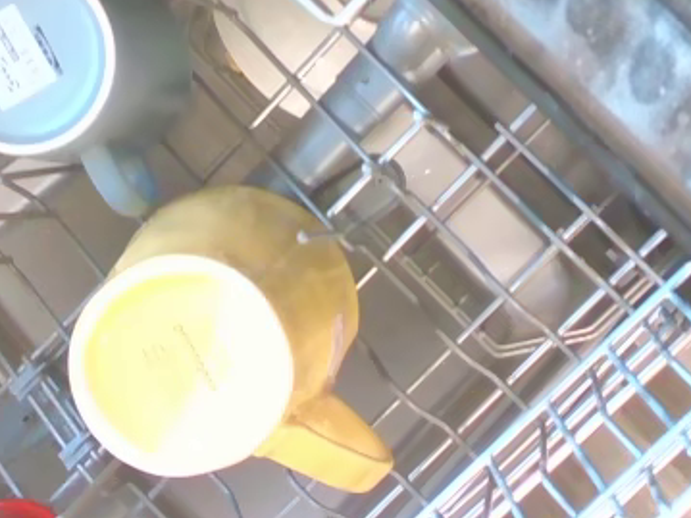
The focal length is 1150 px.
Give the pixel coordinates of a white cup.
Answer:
(289, 6)

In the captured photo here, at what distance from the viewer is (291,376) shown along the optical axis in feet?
1.293

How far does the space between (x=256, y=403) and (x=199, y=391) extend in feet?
0.071

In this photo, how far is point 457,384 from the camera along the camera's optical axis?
54.2 centimetres

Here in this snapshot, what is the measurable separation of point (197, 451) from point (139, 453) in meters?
0.021

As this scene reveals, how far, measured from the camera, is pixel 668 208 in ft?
0.962

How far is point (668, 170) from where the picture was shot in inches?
11.45

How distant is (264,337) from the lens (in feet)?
1.297

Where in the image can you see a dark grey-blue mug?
(39,62)

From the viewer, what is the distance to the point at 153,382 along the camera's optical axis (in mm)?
407

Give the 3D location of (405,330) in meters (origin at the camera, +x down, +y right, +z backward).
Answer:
(0.034, 0.028, -0.545)

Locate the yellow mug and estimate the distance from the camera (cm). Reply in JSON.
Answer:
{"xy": [216, 353], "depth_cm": 40.2}

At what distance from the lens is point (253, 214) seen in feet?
1.413

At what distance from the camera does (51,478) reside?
581mm

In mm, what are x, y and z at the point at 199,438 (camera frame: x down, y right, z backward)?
(63, -51, -404)

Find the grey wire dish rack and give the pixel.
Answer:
(580,515)
